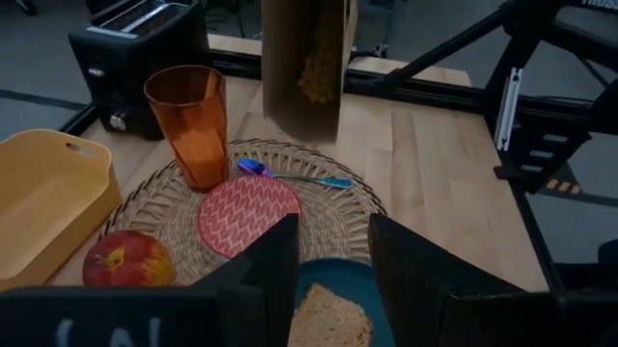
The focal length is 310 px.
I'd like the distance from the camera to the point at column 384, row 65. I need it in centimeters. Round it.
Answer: 76 centimeters.
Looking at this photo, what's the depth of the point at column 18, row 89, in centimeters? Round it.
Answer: 204 centimeters.
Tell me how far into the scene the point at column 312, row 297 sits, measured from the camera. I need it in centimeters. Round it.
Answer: 35 centimeters.
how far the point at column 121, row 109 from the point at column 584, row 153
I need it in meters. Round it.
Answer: 2.50 meters.
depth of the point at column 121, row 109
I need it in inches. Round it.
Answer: 19 inches.
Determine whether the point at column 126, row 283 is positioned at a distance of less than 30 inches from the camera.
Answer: Yes.
